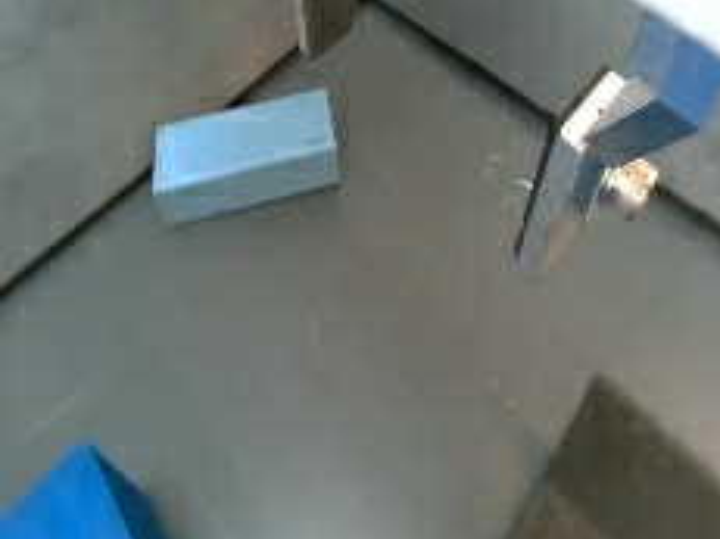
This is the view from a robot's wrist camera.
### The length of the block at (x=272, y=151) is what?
Somewhere around 99 mm.

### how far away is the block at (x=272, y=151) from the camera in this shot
I'd estimate 272 mm.

